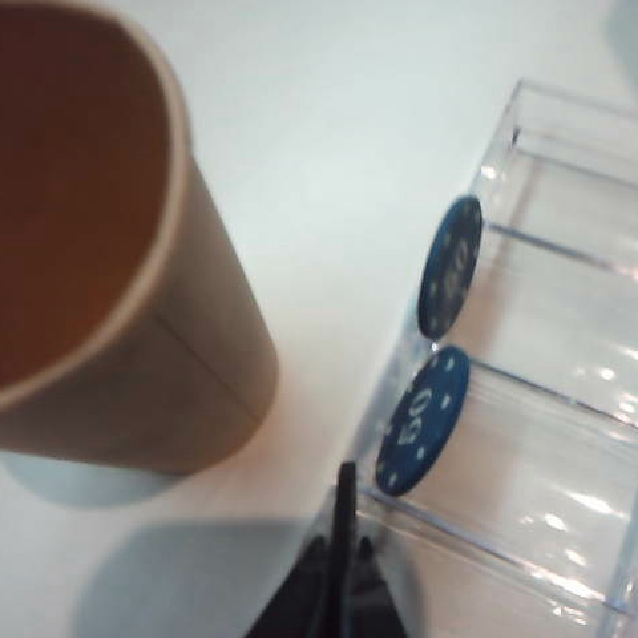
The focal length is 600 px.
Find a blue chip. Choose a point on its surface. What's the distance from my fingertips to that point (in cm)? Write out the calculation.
Where the fingertips would meet: at (337, 562), depth ≈ 9.5 cm
Blue chip: at (425, 418), depth ≈ 13.4 cm
Ahead = object depth - fingertip depth = 13.4 - 9.5 = 3.9 cm
Right of the fingertips ≈ 1.6 cm
Down from the fingertips ≈ -1.6 cm
Distance = √(ahead² + right² + down²) = √(3.9² + 1.6² + (-1.6)²) = 4.5 cm
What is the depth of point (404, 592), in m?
0.149
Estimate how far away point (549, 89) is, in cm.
20.5
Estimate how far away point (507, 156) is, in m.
0.197
